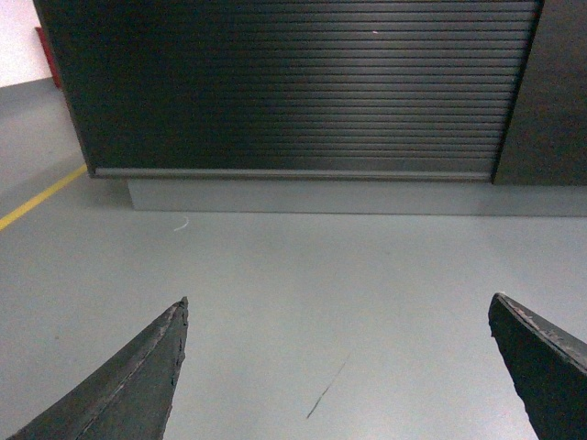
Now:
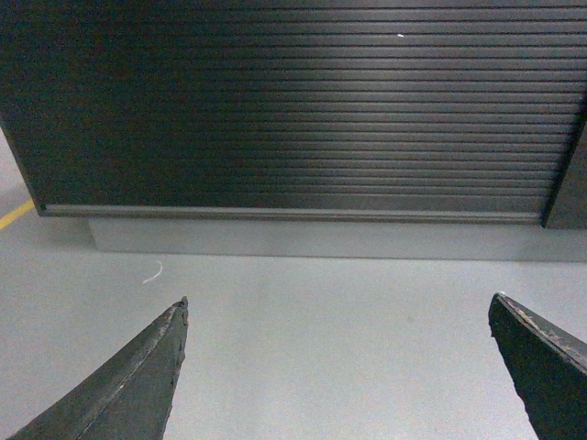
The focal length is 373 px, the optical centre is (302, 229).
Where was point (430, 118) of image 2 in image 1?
[401, 95]
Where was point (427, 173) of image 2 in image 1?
[400, 140]
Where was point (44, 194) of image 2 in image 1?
[94, 159]
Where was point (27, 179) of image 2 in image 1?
[83, 145]
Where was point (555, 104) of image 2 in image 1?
[494, 84]
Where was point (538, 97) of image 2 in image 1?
[482, 78]
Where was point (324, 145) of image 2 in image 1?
[319, 117]
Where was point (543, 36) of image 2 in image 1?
[481, 32]
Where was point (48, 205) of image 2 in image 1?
[97, 169]
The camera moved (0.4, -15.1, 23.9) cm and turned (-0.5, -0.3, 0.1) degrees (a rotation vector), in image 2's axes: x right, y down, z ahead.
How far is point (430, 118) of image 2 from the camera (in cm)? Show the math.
Match in image 1: (401, 95)
Lens distortion: small
With the camera's turn undone = (401, 95) rotated by (0.5, 0.3, -0.1) degrees = (403, 91)
Shift in x = 403 - 430 = -27 px
Pixels from centre = 403 - 302 = 101 px
Depth = (focal length * move right - pixels from centre * move ahead) / shift = (373 * 0.4 - 101 * 23.9) / (-27) = (149.2 - 2413.9) / (-27) = -2264.7 / (-27) = 83.9 cm
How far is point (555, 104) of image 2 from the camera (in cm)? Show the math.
Match in image 1: (494, 84)
Lens distortion: small
With the camera's turn undone = (494, 84) rotated by (0.5, 0.3, -0.1) degrees = (497, 80)
Shift in x = 497 - 555 = -58 px
Pixels from centre = 497 - 302 = 195 px
Depth = (focal length * move right - pixels from centre * move ahead) / shift = (373 * 0.4 - 195 * 23.9) / (-58) = (149.2 - 4660.5) / (-58) = -4511.3 / (-58) = 77.8 cm
